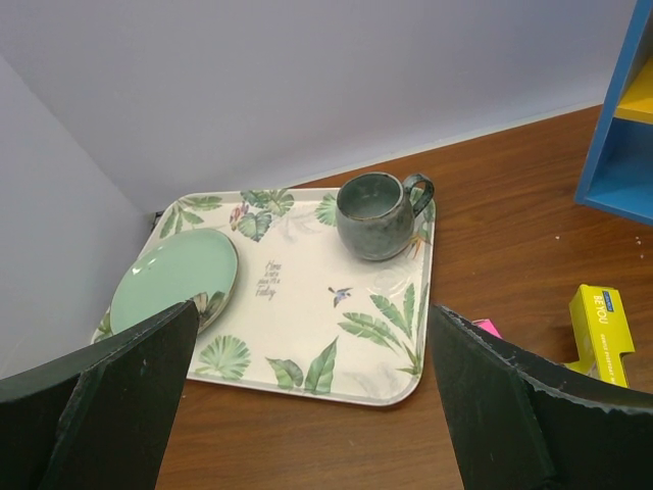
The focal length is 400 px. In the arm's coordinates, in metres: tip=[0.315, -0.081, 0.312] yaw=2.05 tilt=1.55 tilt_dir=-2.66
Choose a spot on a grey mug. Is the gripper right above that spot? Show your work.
Grey mug: pixel (372, 227)
Going straight down, the gripper lands at: (404, 475)
Gap right in the picture ~ 0.005 m, ignoring height (the point only appears left of the landing spot because of the viewpoint)
Gap up in the picture ~ 0.233 m
Picture right, in the arm's axes = (cos(yaw), sin(yaw)) = (cos(2.05), sin(2.05)) = (-0.461, 0.887)
Picture up, in the arm's axes = (-sin(yaw), cos(yaw)) = (-0.887, -0.461)
Move = gap right * picture right + gap up * picture up = 0.005 * (-0.461, 0.887) + 0.233 * (-0.887, -0.461) = (-0.209, -0.103) m
Goal = tip + move = (0.315, -0.081) + (-0.209, -0.103) = (0.106, -0.184) m
Distance to move = sqrt((-0.209)**2 + (-0.103)**2) = 0.233 m
Lined up (within 0.02 m)? 0.233 >= 0.02, so no
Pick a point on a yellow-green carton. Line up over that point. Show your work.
Yellow-green carton: pixel (602, 332)
Going straight down, the gripper lands at: (404, 475)
Gap right in the picture ~ 0.186 m
Gap up in the picture ~ 0.081 m
Picture right, in the arm's axes = (cos(yaw), sin(yaw)) = (cos(2.05), sin(2.05)) = (-0.461, 0.887)
Picture up, in the arm's axes = (-sin(yaw), cos(yaw)) = (-0.887, -0.461)
Move = gap right * picture right + gap up * picture up = 0.186 * (-0.461, 0.887) + 0.081 * (-0.887, -0.461) = (-0.158, 0.128) m
Goal = tip + move = (0.315, -0.081) + (-0.158, 0.128) = (0.157, 0.047) m
Distance to move = sqrt((-0.158)**2 + 0.128**2) = 0.203 m
Lined up before moving (within 0.02 m)? 0.203 >= 0.02, so no
